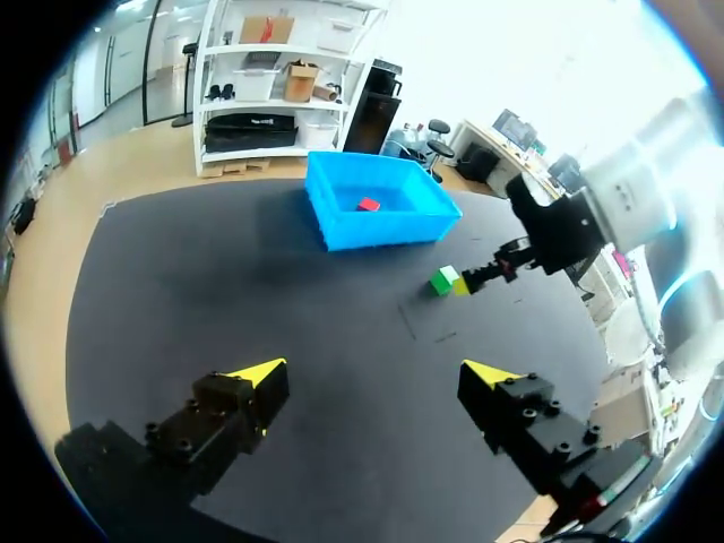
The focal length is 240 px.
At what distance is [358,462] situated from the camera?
182 mm

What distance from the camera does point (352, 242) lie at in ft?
1.08

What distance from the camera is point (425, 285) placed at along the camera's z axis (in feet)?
1.14

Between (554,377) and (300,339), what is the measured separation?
0.45 m

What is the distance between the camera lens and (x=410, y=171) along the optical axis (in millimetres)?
452

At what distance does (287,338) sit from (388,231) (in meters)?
0.20

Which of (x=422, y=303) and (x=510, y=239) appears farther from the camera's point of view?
(x=510, y=239)

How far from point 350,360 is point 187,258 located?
24.6cm

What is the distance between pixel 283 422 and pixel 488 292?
37.3cm

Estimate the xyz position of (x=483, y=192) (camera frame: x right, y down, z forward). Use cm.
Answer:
(138.1, -104.6, 261.5)

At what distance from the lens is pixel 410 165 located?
440mm

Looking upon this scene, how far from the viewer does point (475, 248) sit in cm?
45.9

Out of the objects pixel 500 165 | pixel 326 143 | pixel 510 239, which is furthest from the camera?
pixel 500 165

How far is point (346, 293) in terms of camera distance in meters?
0.30

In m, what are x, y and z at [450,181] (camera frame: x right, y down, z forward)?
(0.875, -1.068, 2.425)

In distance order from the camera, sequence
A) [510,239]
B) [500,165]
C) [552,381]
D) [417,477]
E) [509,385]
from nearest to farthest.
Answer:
[509,385] < [417,477] < [552,381] < [510,239] < [500,165]

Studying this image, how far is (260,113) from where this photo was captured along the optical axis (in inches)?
54.89

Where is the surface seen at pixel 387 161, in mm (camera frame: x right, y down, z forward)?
(28, -218, 412)

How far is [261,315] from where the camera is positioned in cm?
24.1

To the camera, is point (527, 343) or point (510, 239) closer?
point (527, 343)

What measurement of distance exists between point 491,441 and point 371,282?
26.3 cm

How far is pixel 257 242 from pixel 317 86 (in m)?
1.69
